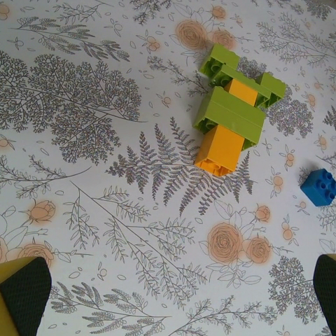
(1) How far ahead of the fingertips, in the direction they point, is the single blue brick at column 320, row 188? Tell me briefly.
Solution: 199 mm ahead.
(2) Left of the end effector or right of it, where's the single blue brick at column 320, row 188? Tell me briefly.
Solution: Right, I think.
